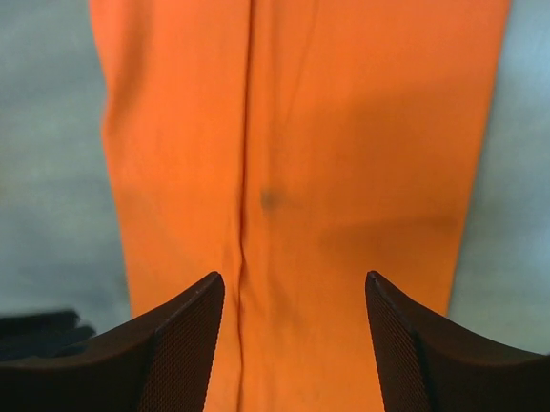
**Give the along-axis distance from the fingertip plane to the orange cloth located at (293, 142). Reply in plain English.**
In the gripper's forward direction, the gap from the tips to the orange cloth located at (293, 142) measures 3.3 inches.

